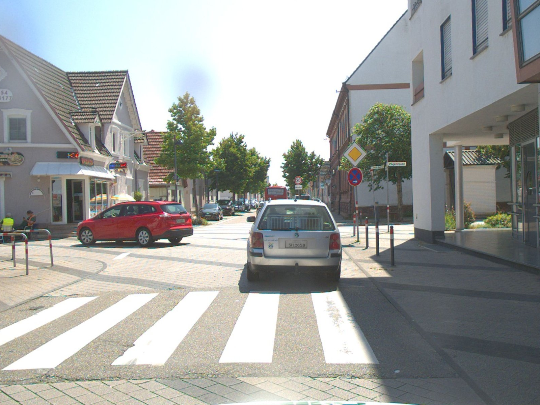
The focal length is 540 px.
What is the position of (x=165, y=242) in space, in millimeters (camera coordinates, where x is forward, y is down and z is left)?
(19757, 1357, 3750)

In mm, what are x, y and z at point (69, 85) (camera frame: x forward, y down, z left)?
(33295, -6696, 12029)

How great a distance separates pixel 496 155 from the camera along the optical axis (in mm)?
32986

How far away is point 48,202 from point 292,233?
70.1 feet

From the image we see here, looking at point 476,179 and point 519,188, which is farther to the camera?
point 476,179

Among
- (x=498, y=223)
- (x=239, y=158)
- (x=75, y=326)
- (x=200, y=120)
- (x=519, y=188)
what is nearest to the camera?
(x=75, y=326)

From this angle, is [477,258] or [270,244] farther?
[477,258]

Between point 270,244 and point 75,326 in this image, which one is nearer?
point 75,326

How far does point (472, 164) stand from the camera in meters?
32.7

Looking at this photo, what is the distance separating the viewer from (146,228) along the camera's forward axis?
60.1 feet

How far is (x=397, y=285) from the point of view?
9.12 metres

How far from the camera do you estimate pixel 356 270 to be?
11.1 meters

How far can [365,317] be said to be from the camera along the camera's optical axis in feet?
22.5

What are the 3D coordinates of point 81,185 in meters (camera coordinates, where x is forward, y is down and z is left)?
(34.37, -0.98, 11.71)

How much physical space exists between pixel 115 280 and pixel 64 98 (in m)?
21.8

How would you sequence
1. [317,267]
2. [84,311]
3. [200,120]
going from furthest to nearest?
[200,120]
[317,267]
[84,311]

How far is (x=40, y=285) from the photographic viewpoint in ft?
35.3

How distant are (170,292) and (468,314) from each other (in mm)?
4715

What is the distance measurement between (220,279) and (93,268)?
175 inches

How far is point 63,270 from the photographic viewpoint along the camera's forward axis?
12.8m

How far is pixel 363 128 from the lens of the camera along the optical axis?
3252 centimetres

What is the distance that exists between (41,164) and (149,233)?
38.1 ft

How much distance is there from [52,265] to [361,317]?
9.70 metres
